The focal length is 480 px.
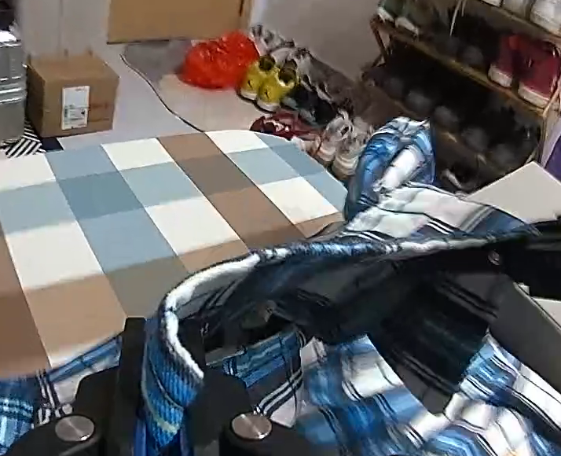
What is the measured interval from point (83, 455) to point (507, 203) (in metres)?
0.637

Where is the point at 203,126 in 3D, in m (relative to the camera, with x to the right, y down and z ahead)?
(-0.245, -0.333, 1.558)

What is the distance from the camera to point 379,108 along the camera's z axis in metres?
1.621

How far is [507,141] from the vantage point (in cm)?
132.5

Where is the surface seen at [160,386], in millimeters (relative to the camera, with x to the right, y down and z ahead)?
(-23, 31, 90)

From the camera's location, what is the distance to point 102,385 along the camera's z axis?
0.093 m

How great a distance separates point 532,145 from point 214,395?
1445mm

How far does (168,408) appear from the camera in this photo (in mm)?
88

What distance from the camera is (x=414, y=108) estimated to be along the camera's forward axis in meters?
1.510

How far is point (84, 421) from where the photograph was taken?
0.078 metres

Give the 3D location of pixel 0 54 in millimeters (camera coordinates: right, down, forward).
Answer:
(-681, -440, 1013)

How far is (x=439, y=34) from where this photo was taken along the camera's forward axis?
143.2 centimetres

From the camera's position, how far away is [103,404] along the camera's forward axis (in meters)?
0.086

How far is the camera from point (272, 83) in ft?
5.765
